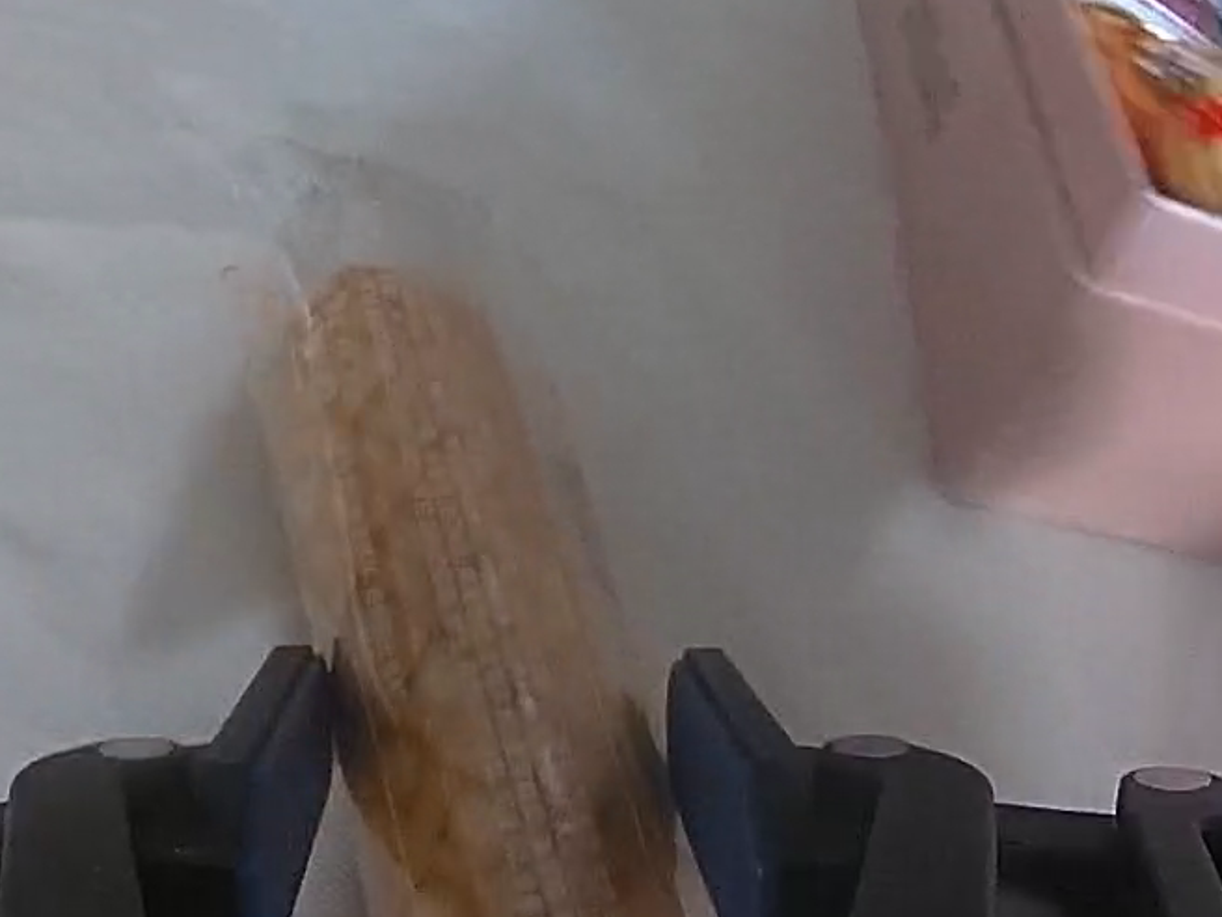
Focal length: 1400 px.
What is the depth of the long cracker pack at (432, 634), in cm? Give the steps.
Actual span ≈ 3.0 cm
Edges: (334, 657), (609, 595)
Span in pixels = √((609 - 334)² + (657 - 595)²) = 282 px
Distance = focal length · actual span / span in pixels = 1400 · 3.0 / 282 = 14.9 cm
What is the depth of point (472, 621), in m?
0.14
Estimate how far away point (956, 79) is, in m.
0.26
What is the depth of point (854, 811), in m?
0.09
